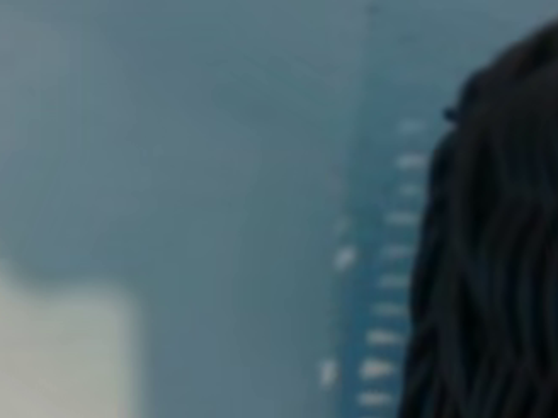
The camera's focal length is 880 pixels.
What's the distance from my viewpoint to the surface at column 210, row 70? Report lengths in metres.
0.150 metres

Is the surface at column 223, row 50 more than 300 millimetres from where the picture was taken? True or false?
False

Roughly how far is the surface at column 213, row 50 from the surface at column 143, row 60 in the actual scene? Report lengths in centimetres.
1.2 centimetres

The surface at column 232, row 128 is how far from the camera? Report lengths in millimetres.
152 millimetres

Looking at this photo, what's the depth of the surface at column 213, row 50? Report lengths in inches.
5.9 inches

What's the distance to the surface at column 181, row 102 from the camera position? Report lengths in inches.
5.9 inches

